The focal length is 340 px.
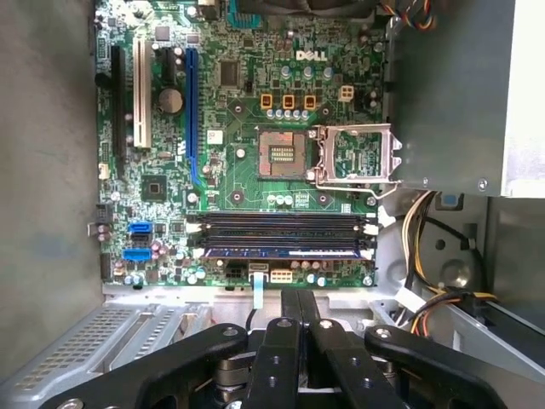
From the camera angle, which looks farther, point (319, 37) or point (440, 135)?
point (319, 37)

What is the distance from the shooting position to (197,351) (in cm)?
10.0

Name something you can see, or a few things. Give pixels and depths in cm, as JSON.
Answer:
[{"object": "open silver processor socket", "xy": [354, 155], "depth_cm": 29.4}, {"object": "green motherboard", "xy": [246, 184], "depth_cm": 29.3}]

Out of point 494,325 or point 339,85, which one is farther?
point 339,85

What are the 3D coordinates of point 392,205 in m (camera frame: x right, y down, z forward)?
(0.109, -0.002, 0.307)

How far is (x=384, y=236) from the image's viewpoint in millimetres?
310

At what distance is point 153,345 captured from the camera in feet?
0.760

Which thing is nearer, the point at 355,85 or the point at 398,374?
the point at 398,374

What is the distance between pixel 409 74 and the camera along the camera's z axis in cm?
25.8

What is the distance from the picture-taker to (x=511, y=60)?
0.492 feet

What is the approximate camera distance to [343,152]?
29.3 centimetres

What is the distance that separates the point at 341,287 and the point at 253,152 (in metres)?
0.148

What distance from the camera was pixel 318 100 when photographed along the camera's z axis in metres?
0.288

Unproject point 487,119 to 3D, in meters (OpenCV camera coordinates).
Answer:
(0.106, -0.044, 0.165)

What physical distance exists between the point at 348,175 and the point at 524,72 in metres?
0.147

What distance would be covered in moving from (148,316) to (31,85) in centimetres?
18.7

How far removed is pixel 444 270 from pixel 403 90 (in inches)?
6.72

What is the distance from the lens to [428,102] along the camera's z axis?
226 millimetres
